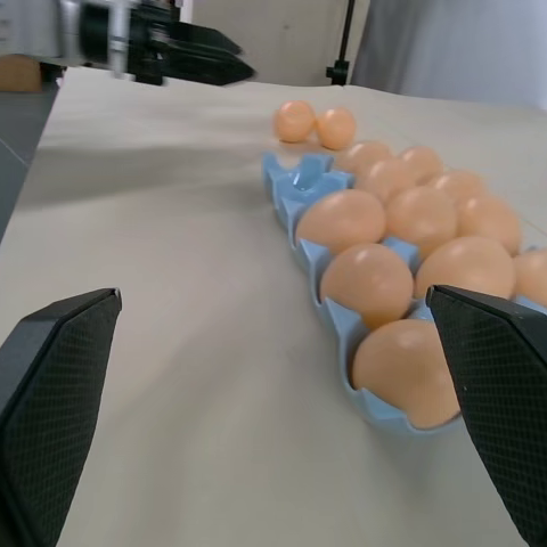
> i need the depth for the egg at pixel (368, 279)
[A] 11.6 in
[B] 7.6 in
B
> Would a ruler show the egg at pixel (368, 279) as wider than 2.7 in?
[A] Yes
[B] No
B
